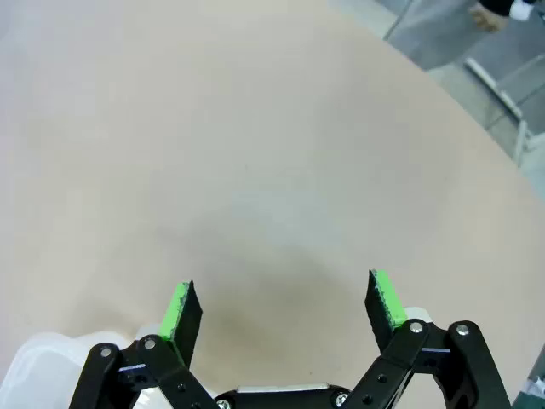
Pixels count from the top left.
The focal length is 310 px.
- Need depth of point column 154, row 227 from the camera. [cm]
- 23.5 cm.
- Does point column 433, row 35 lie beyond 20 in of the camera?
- Yes.
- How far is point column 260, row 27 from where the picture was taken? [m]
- 0.268 m.
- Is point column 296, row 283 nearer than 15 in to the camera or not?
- Yes.
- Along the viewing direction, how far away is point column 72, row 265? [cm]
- 22.2 cm.
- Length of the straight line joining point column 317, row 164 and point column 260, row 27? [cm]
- 15.0 cm.
